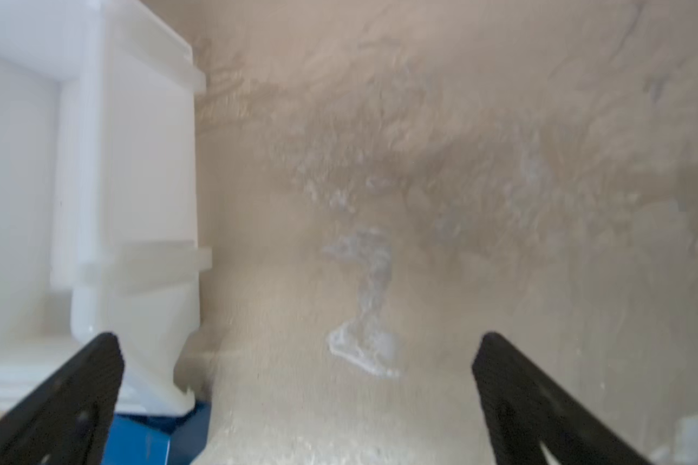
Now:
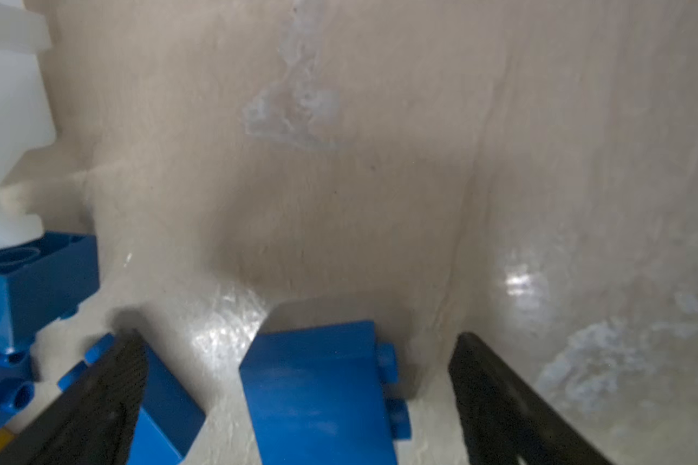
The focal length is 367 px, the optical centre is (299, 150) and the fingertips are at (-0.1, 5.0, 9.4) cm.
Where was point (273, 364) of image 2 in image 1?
out of view
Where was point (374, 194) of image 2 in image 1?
[416, 415]
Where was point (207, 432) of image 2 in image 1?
out of view
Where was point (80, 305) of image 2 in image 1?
[191, 463]
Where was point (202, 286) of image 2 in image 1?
[284, 463]
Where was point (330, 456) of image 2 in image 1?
out of view
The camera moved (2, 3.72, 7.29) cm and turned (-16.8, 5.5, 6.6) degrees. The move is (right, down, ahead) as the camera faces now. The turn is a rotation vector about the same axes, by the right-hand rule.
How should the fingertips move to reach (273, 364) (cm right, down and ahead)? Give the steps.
Match in image 1: out of view, so can't triangulate
Depth ≈ 10.2 cm
Right of the camera ≈ -0.7 cm
Down from the camera ≈ 5.6 cm
From the fingertips = (right, down, depth) - fingertips = (-0.7, 5.6, 10.2) - (-0.1, 5.0, 9.4) = (-0.6, 0.6, 0.8) cm
Between the fingers? yes
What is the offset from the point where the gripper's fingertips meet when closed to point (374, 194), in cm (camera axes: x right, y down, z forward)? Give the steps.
Match in image 1: (416, 415)
Lens distortion: small, but non-square pixels can throw off triangulation
Depth ≈ 10.5 cm
Right of the camera = (x - centre x) · depth / focal length = (374 - 299) · 10.5 / 367 = 2.1 cm
Down from the camera = (y - centre y) · depth / focal length = (194 - 150) · 10.5 / 367 = 1.3 cm
From the fingertips = (right, down, depth) - fingertips = (2.1, 1.3, 10.5) - (-0.1, 5.0, 9.4) = (2.2, -3.7, 1.1) cm
Between the fingers? no
